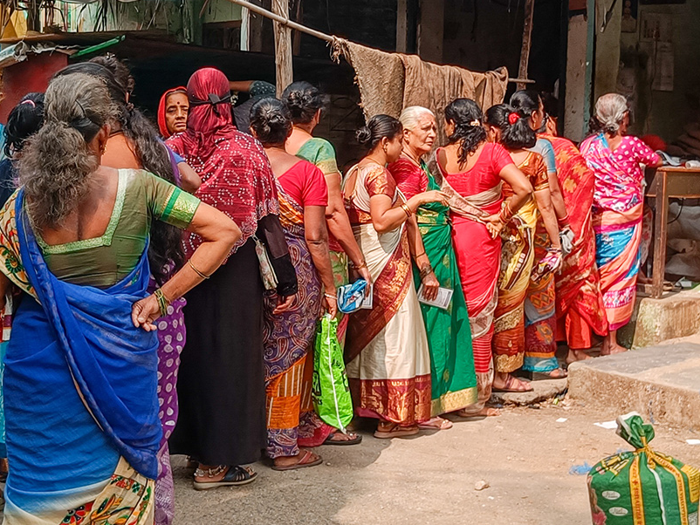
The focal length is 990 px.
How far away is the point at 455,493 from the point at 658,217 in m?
3.22

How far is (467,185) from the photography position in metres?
6.11

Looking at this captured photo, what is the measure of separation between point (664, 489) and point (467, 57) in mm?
8364

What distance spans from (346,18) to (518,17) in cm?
195

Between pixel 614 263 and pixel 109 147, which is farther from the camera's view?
pixel 614 263

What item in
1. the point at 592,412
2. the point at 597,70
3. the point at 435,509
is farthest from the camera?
the point at 597,70

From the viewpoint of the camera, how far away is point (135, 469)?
3.15 meters

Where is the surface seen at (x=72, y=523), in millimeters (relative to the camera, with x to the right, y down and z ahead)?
(-822, 774, 3036)

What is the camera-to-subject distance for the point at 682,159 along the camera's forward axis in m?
8.75

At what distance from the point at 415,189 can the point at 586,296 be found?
6.15ft

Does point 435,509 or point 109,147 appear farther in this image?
point 435,509

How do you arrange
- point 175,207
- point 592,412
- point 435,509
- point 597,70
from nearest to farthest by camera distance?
point 175,207 → point 435,509 → point 592,412 → point 597,70

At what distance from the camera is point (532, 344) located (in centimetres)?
680

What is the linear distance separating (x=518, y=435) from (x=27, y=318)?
11.3 feet

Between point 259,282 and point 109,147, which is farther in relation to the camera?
point 259,282

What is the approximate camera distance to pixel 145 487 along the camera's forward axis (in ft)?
10.5

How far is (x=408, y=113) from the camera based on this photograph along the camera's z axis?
5647mm

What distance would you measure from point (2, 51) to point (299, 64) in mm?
3082

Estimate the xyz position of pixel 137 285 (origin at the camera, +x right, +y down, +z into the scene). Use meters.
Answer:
(-0.66, 0.07, 3.12)

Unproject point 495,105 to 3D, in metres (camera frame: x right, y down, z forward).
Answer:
(1.00, -1.08, 6.73)

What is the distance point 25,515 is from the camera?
3.03 m

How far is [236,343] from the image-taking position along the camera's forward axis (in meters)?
4.58

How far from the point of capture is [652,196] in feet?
23.3
